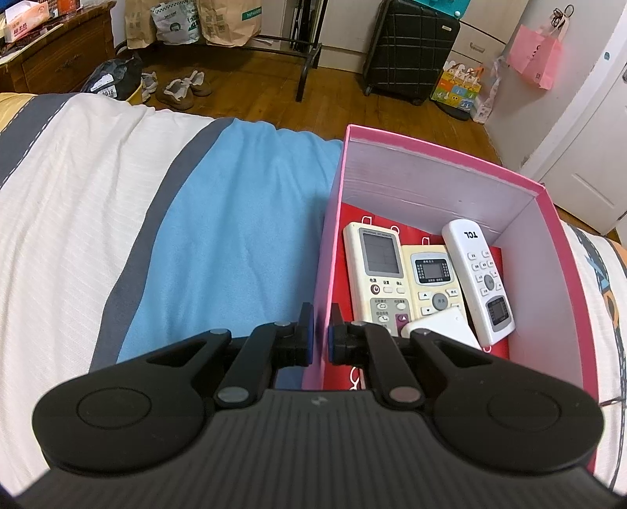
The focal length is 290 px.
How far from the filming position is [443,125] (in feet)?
4.345

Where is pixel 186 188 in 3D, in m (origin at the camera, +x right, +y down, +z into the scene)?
(-0.135, -0.056, 0.279)

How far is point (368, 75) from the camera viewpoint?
1.226m

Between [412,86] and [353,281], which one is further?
[412,86]

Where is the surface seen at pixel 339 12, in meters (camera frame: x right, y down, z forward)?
(0.112, -1.125, 1.098)

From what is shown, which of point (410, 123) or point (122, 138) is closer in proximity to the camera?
point (122, 138)

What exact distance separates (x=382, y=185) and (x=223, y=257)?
15.2 centimetres

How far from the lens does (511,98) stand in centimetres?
116.3

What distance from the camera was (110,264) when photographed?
22.0cm

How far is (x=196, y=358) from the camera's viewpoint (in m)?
0.072

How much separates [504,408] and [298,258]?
0.222 metres

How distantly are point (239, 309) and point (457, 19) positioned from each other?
4.804 feet

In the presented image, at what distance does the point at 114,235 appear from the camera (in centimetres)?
23.6

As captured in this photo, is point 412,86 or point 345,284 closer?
point 345,284

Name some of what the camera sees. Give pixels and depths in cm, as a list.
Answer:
- widest remote [377, 274]: 22.1 cm
- slim remote [480, 282]: 23.6 cm
- bed [116, 203]: 25.3 cm
- pink box [431, 164]: 22.2 cm
- short remote [432, 277]: 24.2 cm

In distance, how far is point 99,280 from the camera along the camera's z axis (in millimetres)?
210

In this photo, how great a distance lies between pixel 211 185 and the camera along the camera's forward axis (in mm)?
287

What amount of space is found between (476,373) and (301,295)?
19.1 cm
